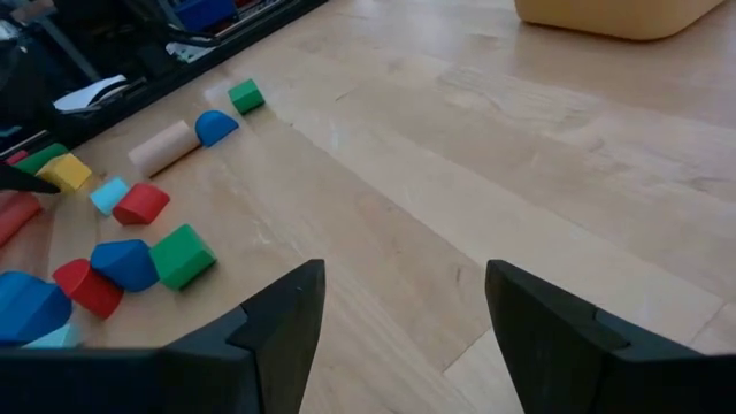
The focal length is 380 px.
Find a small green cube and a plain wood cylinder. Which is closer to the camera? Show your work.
Small green cube: at (182, 257), depth ~ 22.6 cm
Plain wood cylinder: at (175, 142), depth ~ 35.8 cm
Compare the depths: 22.6 < 35.8
Closer to the camera: small green cube
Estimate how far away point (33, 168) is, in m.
0.432
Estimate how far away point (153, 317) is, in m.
0.227
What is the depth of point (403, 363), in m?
0.158
